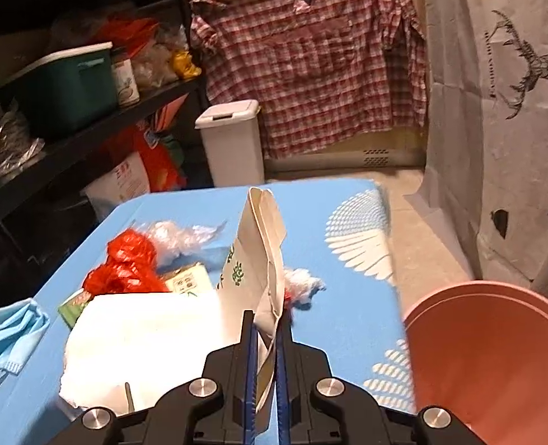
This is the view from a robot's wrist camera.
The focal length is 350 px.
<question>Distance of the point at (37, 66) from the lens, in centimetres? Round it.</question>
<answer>That's 48 cm.</answer>
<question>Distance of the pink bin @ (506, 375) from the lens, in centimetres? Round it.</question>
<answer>That's 36 cm.</answer>
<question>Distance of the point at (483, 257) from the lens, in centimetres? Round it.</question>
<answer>That's 65 cm.</answer>
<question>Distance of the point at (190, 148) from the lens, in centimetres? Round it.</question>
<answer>That's 131 cm.</answer>
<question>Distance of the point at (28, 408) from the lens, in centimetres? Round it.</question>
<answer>That's 24 cm.</answer>
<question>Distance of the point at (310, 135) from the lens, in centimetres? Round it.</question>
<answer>That's 126 cm.</answer>
